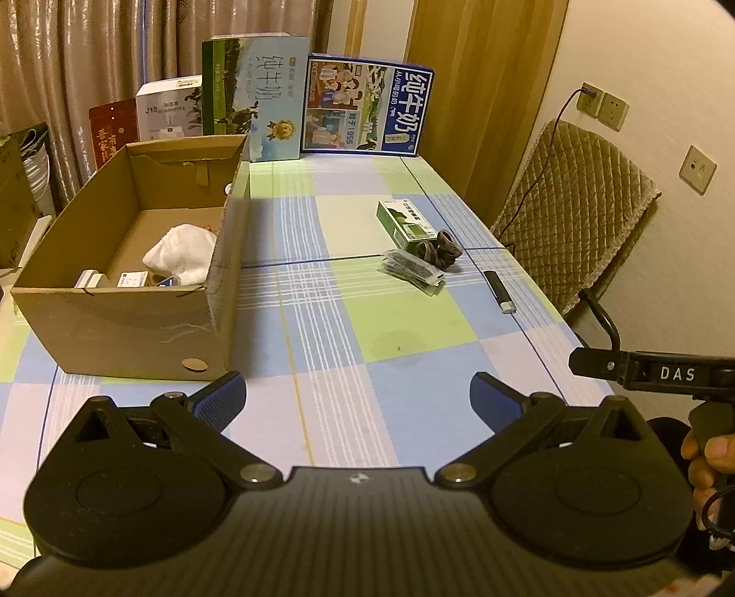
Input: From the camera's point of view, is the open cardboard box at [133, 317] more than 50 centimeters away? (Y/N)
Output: N
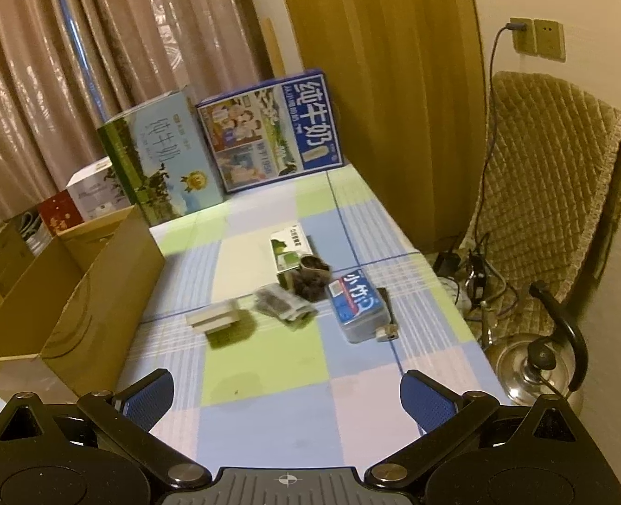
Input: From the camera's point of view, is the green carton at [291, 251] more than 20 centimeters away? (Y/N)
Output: Y
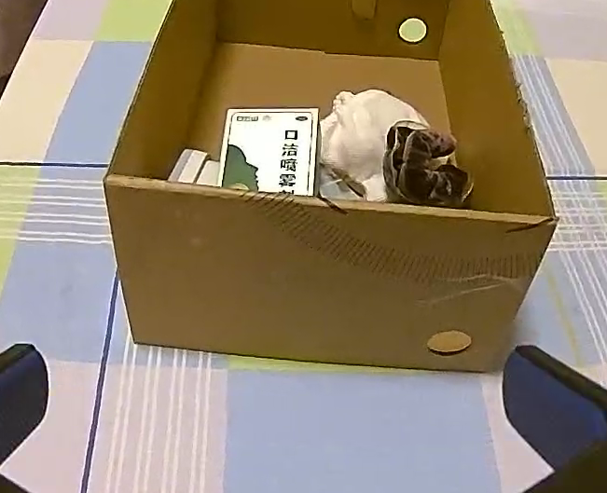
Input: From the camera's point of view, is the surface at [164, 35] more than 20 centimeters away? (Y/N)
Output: Y
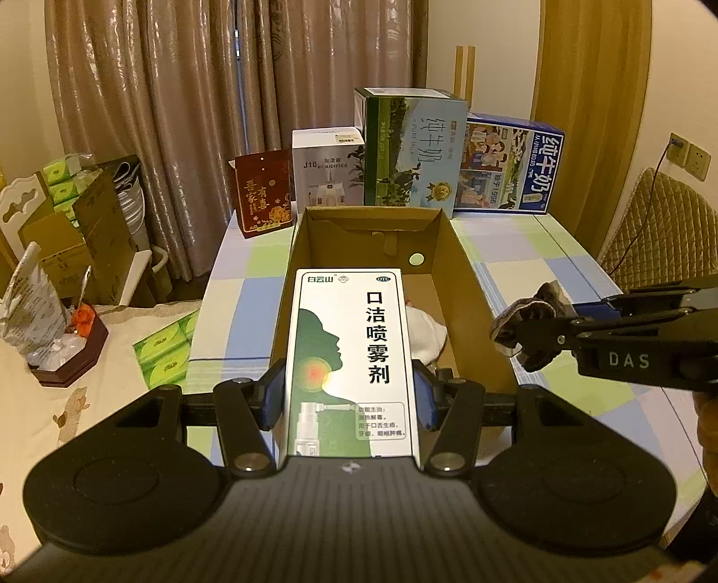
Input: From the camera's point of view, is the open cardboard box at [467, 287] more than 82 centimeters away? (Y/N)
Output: N
